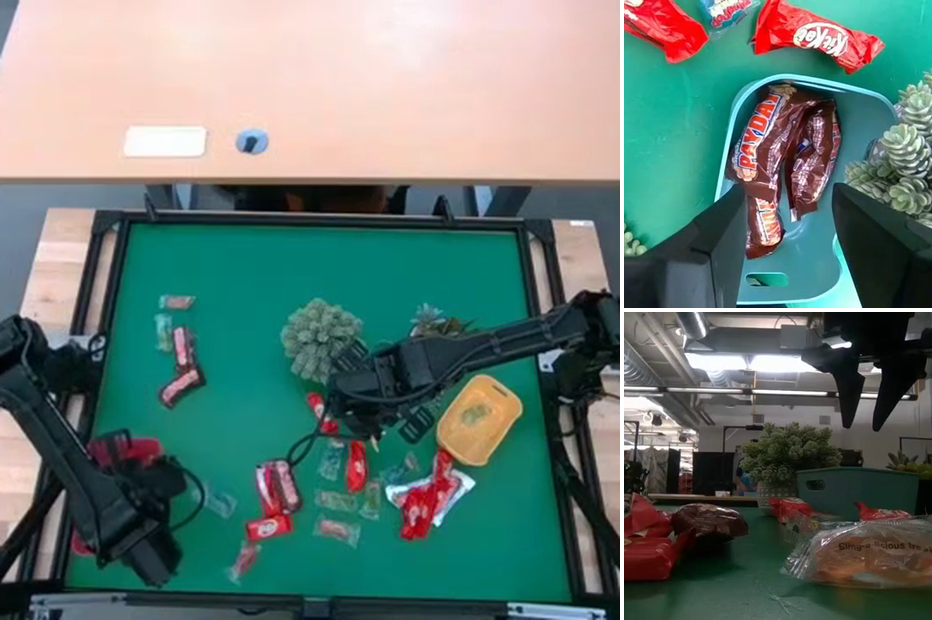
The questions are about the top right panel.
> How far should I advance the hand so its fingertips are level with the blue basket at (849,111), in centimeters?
~10.5 cm
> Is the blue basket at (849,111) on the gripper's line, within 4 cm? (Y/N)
N
